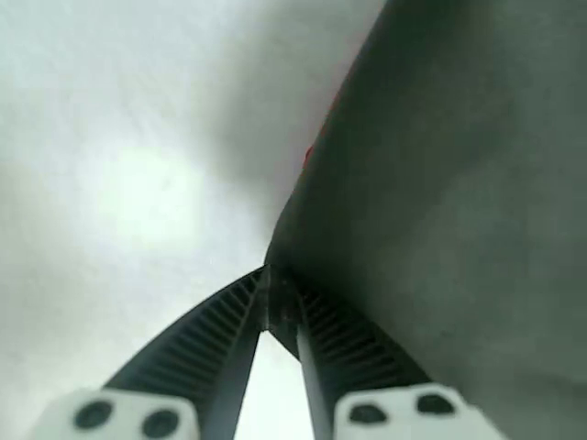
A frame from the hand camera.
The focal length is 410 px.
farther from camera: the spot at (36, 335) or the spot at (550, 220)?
The spot at (36, 335).
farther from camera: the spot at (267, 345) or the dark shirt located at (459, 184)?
The spot at (267, 345).
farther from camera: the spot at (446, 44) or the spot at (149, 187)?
The spot at (149, 187).
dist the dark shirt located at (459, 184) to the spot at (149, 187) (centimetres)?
12 cm.
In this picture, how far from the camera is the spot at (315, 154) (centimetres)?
16 cm.
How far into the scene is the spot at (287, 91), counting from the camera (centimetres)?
16 cm.
